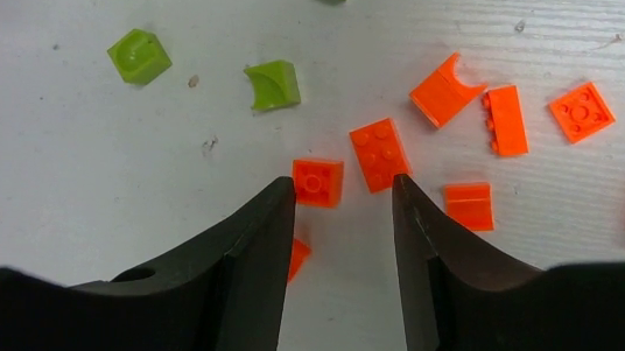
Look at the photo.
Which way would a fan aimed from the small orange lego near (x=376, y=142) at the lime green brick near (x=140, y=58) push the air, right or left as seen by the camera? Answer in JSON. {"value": "left"}
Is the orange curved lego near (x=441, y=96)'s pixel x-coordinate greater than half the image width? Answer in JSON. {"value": "yes"}
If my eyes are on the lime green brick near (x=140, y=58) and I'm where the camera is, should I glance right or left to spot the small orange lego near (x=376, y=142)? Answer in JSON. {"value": "right"}
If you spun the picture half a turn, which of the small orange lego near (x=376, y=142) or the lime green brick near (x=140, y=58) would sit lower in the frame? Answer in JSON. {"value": "the lime green brick"}
